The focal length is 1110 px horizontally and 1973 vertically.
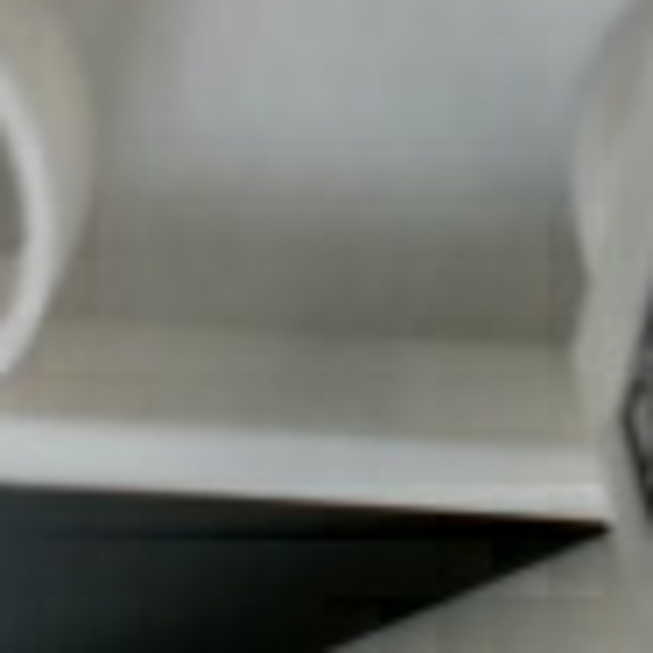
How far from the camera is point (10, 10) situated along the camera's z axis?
177mm

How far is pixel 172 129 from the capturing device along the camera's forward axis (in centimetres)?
19.0

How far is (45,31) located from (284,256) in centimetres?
4.4

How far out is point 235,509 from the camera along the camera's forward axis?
20.7 centimetres

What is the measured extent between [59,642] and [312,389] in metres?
0.063

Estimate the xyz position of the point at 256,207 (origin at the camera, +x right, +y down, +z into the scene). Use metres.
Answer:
(-0.012, -0.012, 0.191)

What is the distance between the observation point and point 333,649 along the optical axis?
213 millimetres

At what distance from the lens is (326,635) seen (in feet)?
0.696

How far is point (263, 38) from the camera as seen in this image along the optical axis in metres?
0.186

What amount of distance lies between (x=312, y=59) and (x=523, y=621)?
6.8 centimetres

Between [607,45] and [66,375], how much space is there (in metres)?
0.094

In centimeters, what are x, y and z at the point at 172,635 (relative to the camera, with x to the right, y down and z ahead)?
(-2.9, 3.3, 21.4)

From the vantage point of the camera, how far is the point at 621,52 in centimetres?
18.1

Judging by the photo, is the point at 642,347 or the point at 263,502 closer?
the point at 642,347

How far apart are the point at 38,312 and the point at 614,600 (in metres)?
0.100

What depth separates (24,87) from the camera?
0.549 ft

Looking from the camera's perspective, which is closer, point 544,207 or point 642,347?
point 642,347

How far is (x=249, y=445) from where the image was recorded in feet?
0.590

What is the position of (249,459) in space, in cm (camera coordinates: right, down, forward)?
(-1.2, 1.2, 18.0)

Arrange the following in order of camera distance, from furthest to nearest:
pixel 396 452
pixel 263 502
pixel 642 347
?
1. pixel 263 502
2. pixel 396 452
3. pixel 642 347

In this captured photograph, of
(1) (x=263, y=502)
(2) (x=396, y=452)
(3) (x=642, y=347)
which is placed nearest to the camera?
(3) (x=642, y=347)

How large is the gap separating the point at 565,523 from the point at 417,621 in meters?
0.030
